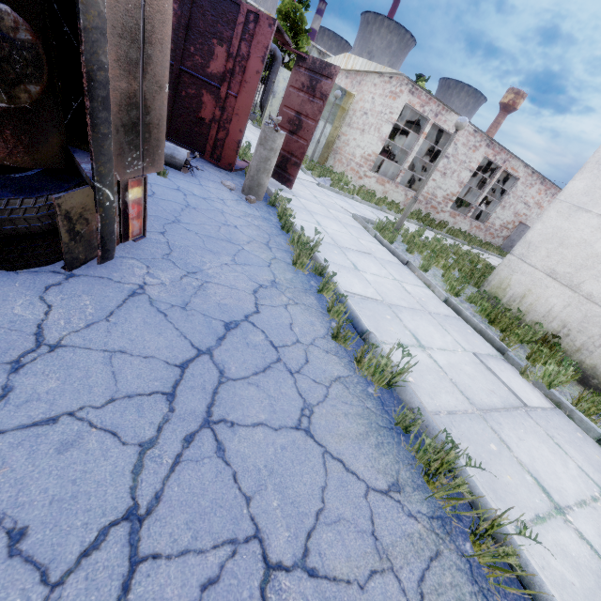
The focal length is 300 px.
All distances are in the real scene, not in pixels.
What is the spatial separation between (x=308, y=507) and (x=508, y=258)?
24.1 ft

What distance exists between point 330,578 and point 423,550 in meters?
0.70

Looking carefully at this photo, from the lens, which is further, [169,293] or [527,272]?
[527,272]

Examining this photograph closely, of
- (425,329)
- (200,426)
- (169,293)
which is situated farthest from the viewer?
(425,329)

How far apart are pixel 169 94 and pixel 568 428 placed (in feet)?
31.6

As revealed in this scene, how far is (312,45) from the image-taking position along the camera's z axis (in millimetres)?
38656

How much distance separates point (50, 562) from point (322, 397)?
71.2 inches

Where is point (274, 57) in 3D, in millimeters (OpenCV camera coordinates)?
(-1963, -18453, 22844)

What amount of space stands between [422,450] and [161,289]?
2.65 m

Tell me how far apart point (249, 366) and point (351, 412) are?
949mm

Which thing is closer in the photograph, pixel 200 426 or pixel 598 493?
pixel 200 426

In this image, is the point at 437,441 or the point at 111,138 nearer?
the point at 111,138

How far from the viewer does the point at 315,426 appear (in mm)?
2268

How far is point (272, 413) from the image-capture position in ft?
7.24

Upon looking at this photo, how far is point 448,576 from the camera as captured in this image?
5.85 feet

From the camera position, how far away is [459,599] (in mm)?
1704

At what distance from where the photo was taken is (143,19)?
2.04 m

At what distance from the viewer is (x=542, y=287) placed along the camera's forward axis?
20.6 feet

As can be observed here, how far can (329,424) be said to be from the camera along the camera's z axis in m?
2.34

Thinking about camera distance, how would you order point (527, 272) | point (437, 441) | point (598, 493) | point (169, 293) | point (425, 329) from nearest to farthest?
point (437, 441) < point (169, 293) < point (598, 493) < point (425, 329) < point (527, 272)

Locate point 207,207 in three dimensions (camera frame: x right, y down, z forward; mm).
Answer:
(-1563, -1563, 5027)

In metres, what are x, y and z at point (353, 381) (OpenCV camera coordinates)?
(0.51, 0.78, 2.89)

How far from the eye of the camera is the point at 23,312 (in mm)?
2037
